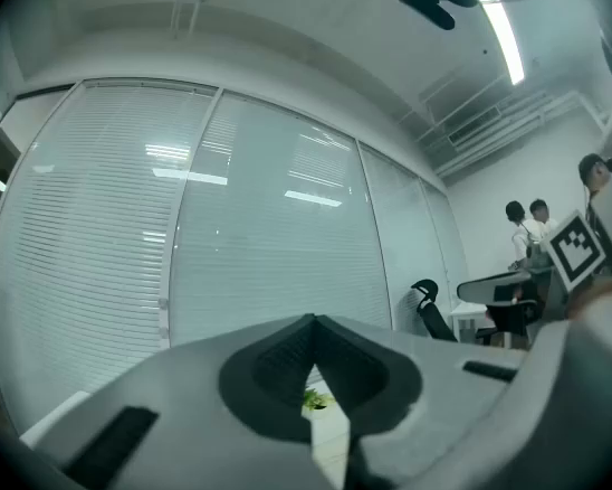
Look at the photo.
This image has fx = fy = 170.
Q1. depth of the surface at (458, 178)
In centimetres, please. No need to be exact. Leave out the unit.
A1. 203

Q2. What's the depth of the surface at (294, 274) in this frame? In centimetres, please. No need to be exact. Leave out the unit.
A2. 70

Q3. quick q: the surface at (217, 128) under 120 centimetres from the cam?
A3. Yes

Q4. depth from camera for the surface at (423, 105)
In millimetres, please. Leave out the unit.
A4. 1487

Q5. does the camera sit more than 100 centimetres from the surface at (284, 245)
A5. No

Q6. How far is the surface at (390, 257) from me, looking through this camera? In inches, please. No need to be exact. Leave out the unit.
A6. 40

